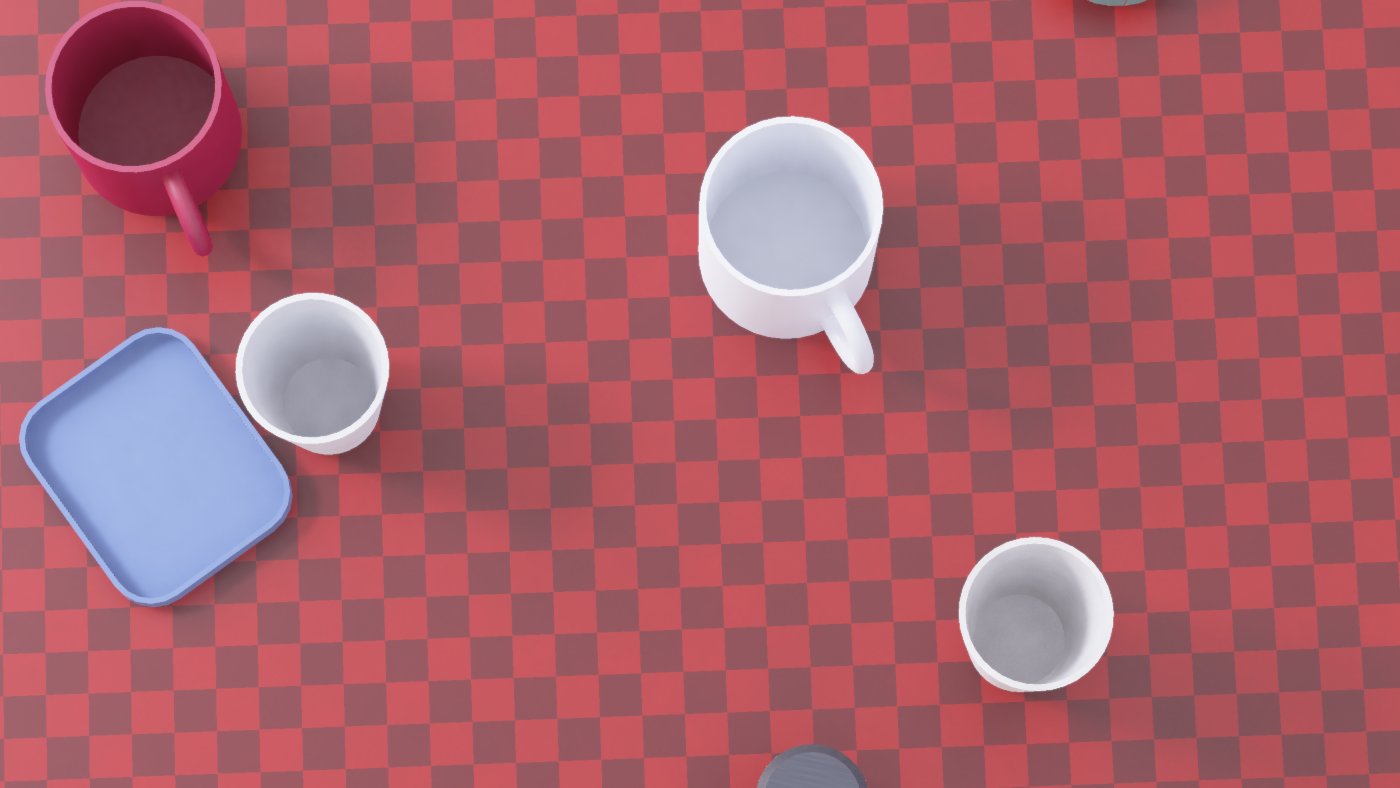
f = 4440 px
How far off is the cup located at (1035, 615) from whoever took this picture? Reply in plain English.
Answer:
That's 2.20 meters.
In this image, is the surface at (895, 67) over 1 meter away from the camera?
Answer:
Yes
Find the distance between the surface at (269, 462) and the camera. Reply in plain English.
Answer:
It's about 2.21 meters away.
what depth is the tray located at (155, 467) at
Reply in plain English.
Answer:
Somewhere near 2.21 meters.
